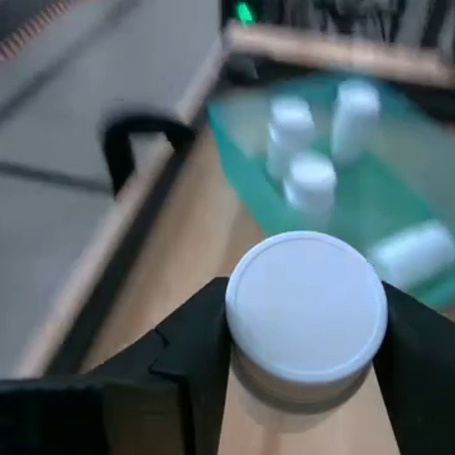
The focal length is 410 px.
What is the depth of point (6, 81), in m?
2.17
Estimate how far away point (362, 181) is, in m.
0.44
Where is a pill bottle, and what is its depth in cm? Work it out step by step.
Location: (306, 315)
Edge pixels: (306, 231), (306, 410)
Size in pixels = 410 - 231 = 179 px
Physical size ≈ 4.1 cm
Distance from the camera = focal length × physical size / size in pixels = 410 × 4.1 / 179 = 9.4 cm
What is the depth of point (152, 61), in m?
2.42
